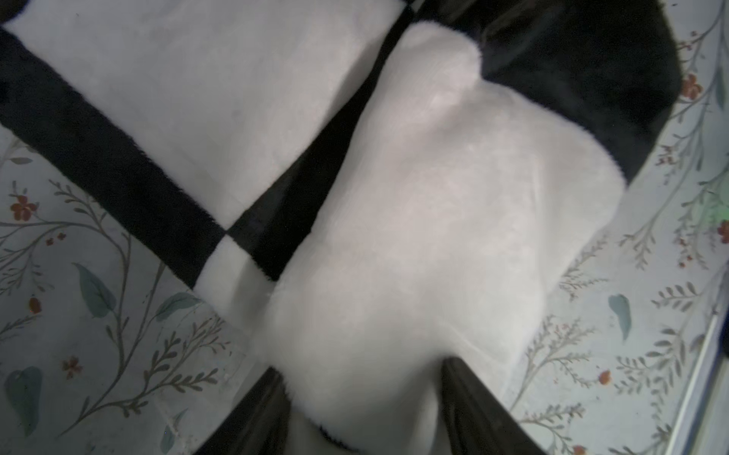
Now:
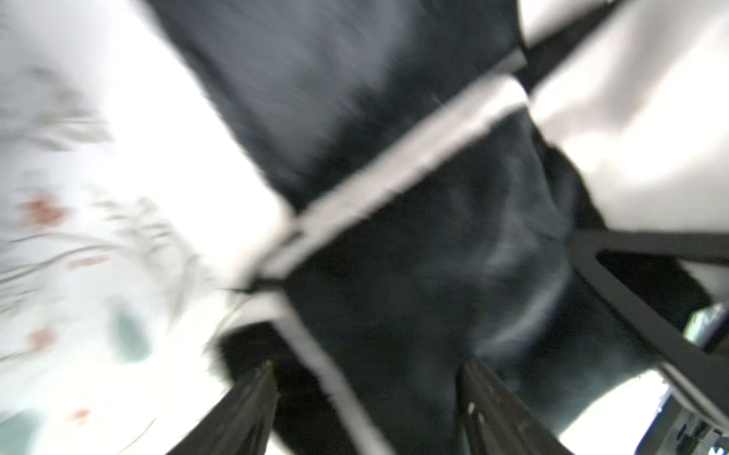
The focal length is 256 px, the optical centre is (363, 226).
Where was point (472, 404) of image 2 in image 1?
on the gripper
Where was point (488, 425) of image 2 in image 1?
on the gripper
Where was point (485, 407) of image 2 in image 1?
on the gripper
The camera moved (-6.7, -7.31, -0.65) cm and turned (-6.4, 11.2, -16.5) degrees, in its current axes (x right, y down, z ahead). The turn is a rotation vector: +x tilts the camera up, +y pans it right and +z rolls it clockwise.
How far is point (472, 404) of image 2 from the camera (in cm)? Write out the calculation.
Match in image 1: it moves with the camera, so can't triangulate
Depth ≈ 8.5 cm
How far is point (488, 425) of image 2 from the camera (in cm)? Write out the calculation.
Match in image 1: it moves with the camera, so can't triangulate
Depth ≈ 7.7 cm
